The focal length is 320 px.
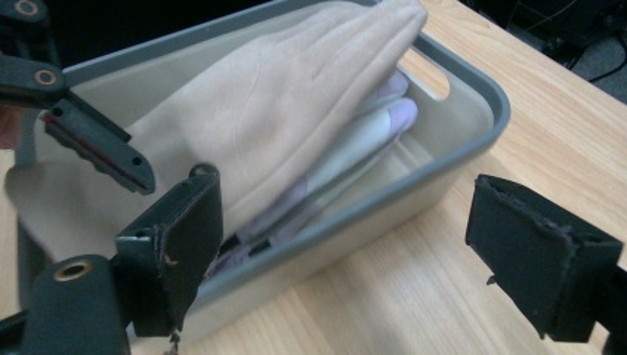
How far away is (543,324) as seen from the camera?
0.224 ft

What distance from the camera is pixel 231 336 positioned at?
202 millimetres

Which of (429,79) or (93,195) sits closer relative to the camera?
(93,195)

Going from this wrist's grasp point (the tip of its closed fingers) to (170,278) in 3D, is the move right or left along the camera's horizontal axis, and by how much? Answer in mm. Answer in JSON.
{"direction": "left", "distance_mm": 38}

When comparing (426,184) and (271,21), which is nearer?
(426,184)

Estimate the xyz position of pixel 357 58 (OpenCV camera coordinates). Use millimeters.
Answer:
(24, -64, 174)

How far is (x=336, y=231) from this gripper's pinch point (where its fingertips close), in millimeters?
45

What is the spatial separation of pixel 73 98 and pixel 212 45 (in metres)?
0.161

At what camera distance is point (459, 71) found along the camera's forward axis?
0.211 m

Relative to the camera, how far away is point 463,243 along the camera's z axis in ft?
0.760

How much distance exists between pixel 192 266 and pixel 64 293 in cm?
2.6

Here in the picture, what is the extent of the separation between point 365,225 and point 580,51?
1.527 m

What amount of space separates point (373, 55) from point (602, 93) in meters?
0.286

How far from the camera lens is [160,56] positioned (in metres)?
0.241

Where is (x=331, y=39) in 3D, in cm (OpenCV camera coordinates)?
(1.1, -7.8, 18.1)

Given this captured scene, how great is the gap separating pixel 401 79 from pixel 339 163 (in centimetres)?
9.3

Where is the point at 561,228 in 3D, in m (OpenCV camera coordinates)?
(0.050, 0.010, 0.064)

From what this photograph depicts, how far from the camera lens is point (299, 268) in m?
0.185

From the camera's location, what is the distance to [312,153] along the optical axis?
0.169 metres

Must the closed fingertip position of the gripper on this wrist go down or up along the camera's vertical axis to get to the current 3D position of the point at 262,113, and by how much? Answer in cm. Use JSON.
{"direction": "up", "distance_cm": 4.1}

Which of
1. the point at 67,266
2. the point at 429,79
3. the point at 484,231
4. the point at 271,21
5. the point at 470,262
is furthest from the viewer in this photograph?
the point at 429,79

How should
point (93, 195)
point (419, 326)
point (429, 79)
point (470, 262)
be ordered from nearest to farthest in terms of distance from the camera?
point (93, 195) → point (419, 326) → point (470, 262) → point (429, 79)

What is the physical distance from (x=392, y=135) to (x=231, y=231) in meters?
0.115

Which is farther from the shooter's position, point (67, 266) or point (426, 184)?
point (426, 184)

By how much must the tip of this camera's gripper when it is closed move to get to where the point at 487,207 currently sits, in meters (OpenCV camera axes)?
(0.037, 0.001, -0.029)

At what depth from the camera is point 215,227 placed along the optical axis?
3.41 inches

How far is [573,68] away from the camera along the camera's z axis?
123.8 cm
